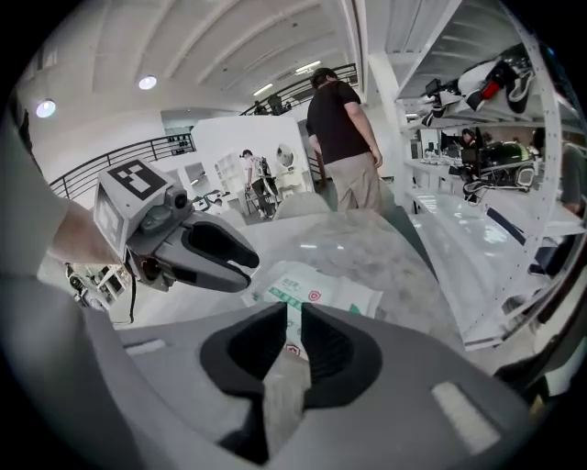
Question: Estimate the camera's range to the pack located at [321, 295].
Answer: The depth of the pack located at [321, 295] is 0.18 m.

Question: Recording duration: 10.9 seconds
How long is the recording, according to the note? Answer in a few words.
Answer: 10.9 seconds

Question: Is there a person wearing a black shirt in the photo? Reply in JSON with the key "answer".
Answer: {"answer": "yes"}

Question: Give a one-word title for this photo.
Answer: Workshop

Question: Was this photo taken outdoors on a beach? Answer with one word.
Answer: No

